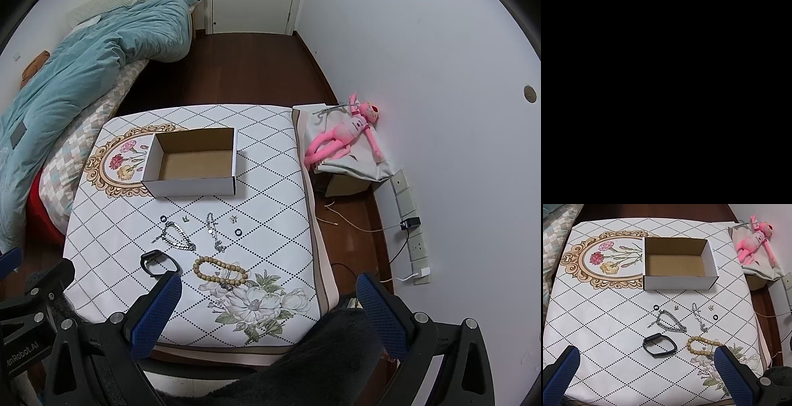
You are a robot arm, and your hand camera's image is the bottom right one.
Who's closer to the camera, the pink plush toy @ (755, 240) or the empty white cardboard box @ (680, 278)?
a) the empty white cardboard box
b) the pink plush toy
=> a)
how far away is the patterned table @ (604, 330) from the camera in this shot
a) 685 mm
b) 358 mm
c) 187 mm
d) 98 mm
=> b)
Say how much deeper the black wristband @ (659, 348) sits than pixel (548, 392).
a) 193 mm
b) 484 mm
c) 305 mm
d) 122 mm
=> c)
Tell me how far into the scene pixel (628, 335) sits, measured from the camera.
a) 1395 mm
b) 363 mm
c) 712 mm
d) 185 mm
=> b)
